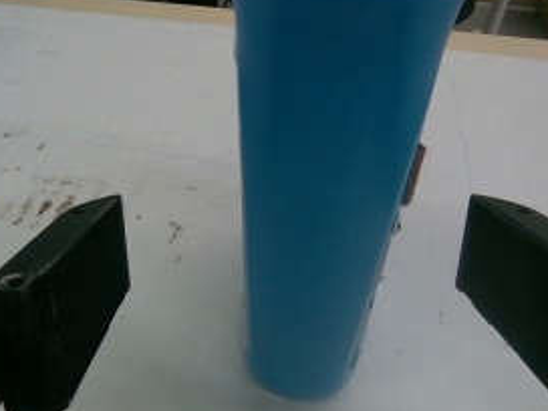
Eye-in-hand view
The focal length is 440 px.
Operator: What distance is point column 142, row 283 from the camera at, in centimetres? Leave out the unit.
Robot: 20.6
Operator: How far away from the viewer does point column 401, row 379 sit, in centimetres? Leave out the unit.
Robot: 17.8
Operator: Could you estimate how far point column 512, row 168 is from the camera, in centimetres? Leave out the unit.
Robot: 27.4
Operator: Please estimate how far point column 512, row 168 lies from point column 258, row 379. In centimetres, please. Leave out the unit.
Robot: 20.7
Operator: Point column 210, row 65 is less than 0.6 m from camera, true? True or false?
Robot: True.
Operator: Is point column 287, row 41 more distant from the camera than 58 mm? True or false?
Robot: True.
